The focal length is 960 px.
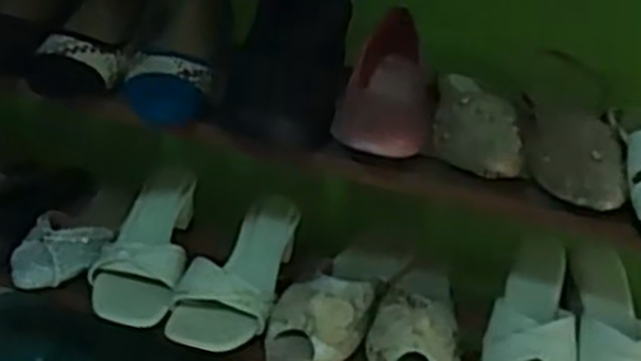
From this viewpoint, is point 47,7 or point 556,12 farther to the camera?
point 556,12

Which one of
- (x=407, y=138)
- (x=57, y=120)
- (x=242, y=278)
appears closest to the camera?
(x=407, y=138)

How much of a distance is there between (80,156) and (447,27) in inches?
19.78

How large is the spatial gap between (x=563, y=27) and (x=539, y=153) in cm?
23.0

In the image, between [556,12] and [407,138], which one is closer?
[407,138]

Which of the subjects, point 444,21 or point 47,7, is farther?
point 444,21

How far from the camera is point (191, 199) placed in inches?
43.26

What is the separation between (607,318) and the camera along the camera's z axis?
968mm

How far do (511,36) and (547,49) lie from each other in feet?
0.12

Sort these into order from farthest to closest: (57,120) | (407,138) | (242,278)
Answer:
1. (57,120)
2. (242,278)
3. (407,138)

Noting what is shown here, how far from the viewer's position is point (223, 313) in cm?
94.7

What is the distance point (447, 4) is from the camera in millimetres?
1030

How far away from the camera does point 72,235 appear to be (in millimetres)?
990

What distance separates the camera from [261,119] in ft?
2.57

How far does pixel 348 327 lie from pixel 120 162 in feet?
1.46

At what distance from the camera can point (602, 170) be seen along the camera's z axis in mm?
785

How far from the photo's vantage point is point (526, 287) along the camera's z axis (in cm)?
98.5

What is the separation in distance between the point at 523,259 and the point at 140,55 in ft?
1.46

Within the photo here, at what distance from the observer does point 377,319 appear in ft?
3.08

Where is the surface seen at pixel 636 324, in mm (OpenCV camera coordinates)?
(299, 137, 960)

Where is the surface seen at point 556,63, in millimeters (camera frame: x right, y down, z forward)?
(240, -121, 1015)

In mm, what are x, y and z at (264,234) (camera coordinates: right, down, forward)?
(-60, 57, 1023)

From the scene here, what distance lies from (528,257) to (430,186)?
23.7cm
